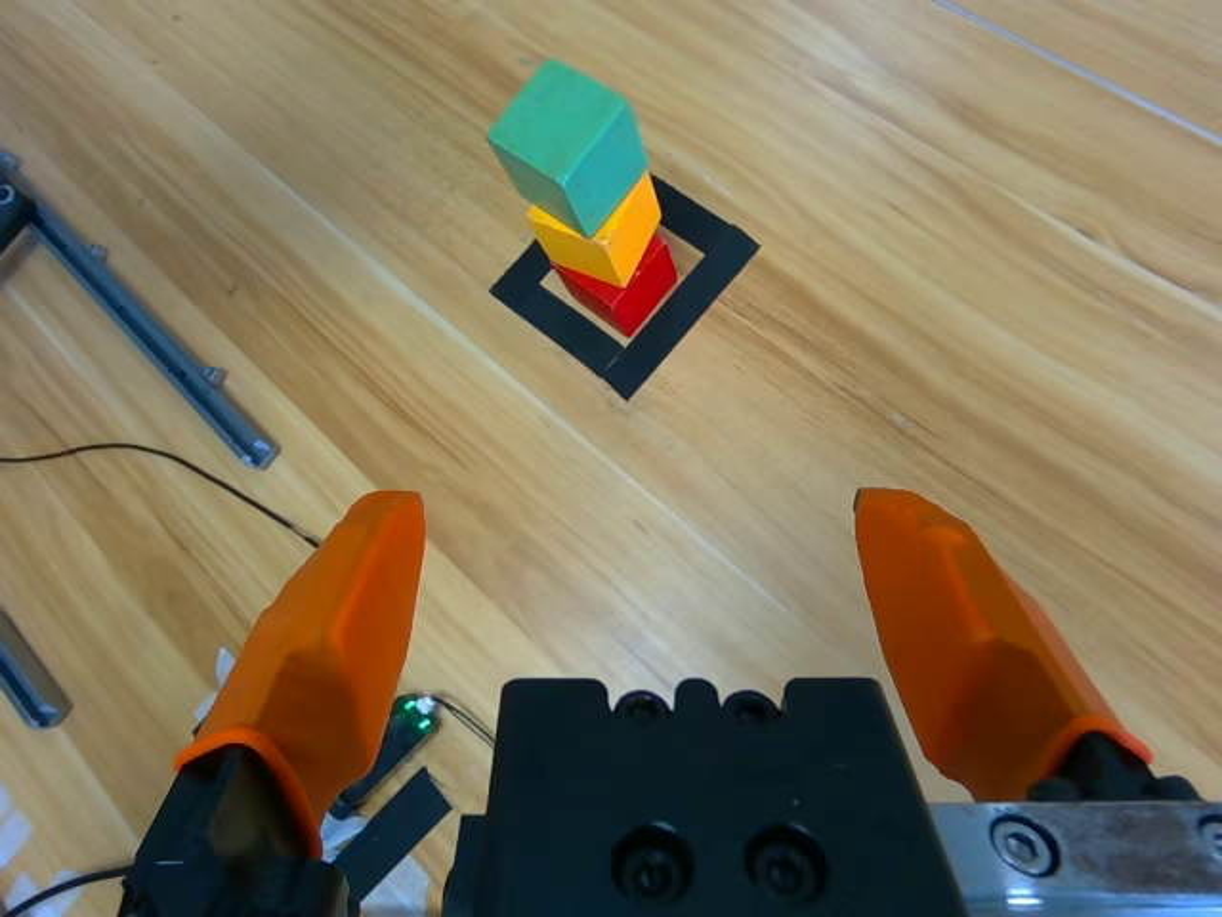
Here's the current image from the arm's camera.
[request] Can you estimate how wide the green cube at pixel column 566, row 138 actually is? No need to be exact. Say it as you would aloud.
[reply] five centimetres
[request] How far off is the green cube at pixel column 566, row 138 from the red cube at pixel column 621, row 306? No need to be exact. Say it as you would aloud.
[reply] ten centimetres
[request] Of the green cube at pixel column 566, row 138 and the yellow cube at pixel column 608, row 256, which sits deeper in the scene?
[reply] the yellow cube
